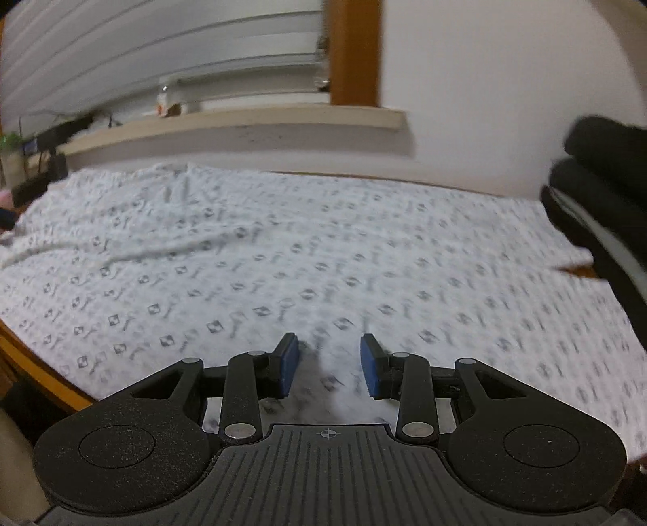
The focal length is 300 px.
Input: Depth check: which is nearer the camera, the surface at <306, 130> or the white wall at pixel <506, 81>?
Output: The white wall at pixel <506, 81>
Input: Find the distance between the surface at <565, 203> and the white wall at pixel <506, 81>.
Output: 193 mm
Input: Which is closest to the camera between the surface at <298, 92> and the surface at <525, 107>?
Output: The surface at <525, 107>
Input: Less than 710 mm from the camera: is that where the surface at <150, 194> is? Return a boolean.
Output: True
